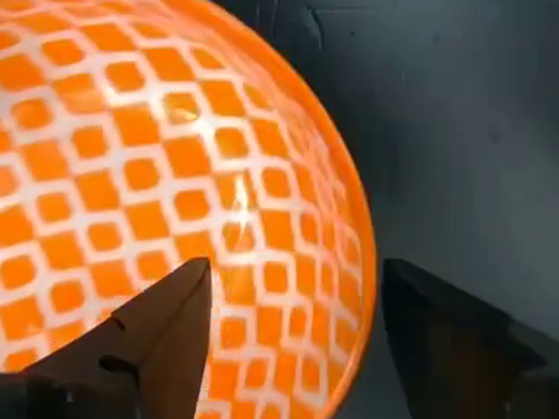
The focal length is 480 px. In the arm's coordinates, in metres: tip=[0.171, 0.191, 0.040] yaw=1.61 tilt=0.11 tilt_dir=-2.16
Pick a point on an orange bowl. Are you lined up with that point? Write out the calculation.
Orange bowl: pixel (53, 135)
Where the gripper would land: (290, 256)
Offset right in the picture ≈ -0.066 m
Offset up in the picture ≈ 0.029 m
Picture right, in the arm's axes = (cos(yaw), sin(yaw)) = (cos(1.61), sin(1.61)) = (-0.039, 0.999)
Picture up, in the arm's axes = (-sin(yaw), cos(yaw)) = (-0.999, -0.039)
Move = offset right * picture right + offset up * picture up = -0.066 * (-0.039, 0.999) + 0.029 * (-0.999, -0.039) = (-0.026, -0.067) m
Target = tip + move = (0.171, 0.191) + (-0.026, -0.067) = (0.145, 0.124) m
Length of the move = sqrt((-0.026)^2 + (-0.067)^2) = 0.072 m
Lined up (within 0.02 m)? 0.072 >= 0.02, so no
